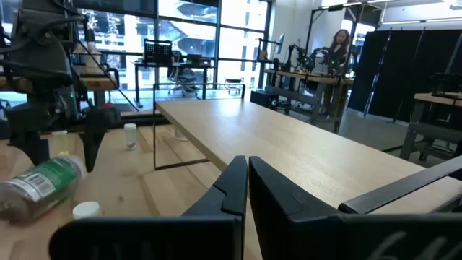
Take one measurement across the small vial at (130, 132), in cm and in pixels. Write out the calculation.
Physical span ≈ 6.3 cm
Edges: (130, 123), (130, 149)
Apparent span = 149 - 123 = 26 px
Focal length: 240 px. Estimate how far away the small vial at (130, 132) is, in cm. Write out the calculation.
Distance from the camera = focal length * physical span / apparent span = 240 * 6.3 / 26 = 58.2 cm
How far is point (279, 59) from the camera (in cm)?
443.3
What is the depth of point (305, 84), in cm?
351.2
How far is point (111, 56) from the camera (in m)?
3.668
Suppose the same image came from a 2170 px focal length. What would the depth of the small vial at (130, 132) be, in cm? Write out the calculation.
Distance from the camera = focal length * physical span / apparent span = 2170 * 6.3 / 26 = 525.8 cm
